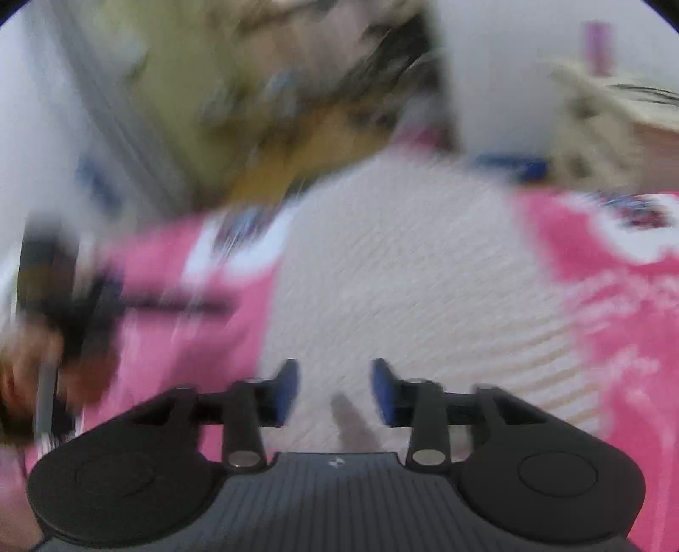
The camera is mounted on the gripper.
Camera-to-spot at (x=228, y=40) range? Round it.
In camera coordinates, the spot at (x=228, y=40) has a depth of 68 inches.
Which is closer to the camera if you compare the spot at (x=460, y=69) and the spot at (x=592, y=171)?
Of the spot at (x=592, y=171) and the spot at (x=460, y=69), the one nearer the lens is the spot at (x=592, y=171).
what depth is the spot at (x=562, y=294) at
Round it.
Looking through the camera, the spot at (x=562, y=294) is about 8 inches away.
